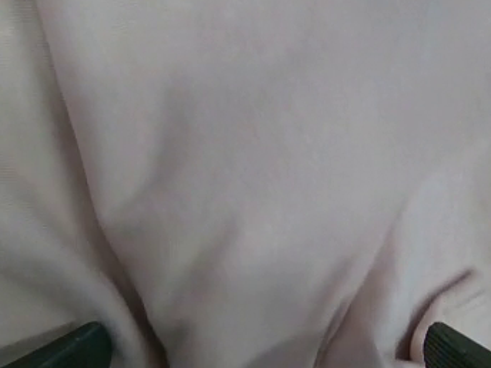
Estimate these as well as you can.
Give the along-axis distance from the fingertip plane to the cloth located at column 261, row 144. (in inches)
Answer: Around 2.0 inches to go.
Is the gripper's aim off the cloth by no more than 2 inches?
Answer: yep
